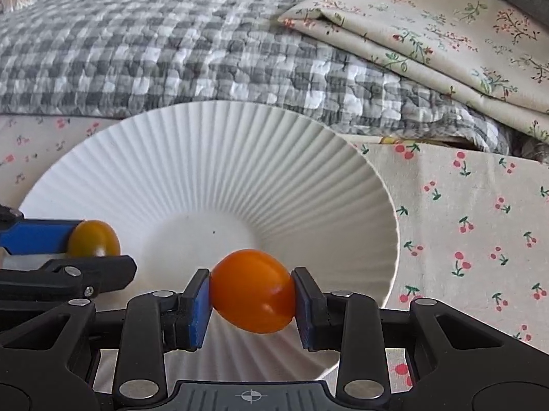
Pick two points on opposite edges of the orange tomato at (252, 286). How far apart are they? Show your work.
Real span ≈ 3.0 cm
Opposite edges: (252, 249), (252, 332)
Apparent span = 332 - 249 = 83 px
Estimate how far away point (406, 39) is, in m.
0.292
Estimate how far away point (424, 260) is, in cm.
21.5
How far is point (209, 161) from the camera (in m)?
0.259
